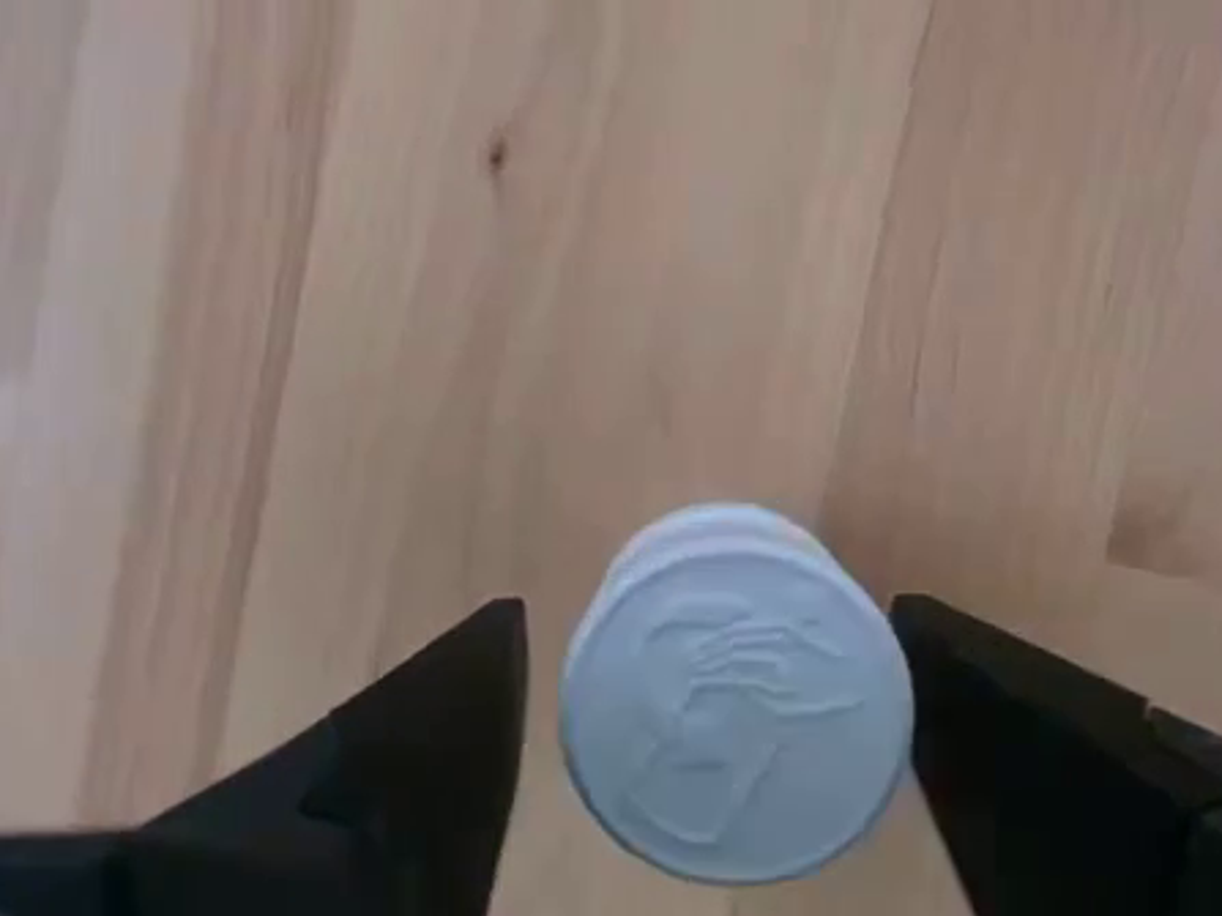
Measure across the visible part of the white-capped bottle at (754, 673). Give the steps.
Physical span: about 3.4 cm
Endpoints: (643, 859), (827, 552)
Apparent span = sqrt((827 - 643)^2 + (859 - 552)^2) = 358 px
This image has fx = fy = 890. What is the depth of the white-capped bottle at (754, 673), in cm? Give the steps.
Distance from the camera = focal length * physical span / apparent span = 890 * 3.4 / 358 = 8.5 cm
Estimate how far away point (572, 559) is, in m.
0.145
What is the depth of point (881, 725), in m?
0.083
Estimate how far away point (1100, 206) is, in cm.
13.9
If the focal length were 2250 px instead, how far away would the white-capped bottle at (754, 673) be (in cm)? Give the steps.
Distance from the camera = focal length * physical span / apparent span = 2250 * 3.4 / 358 = 21.4 cm
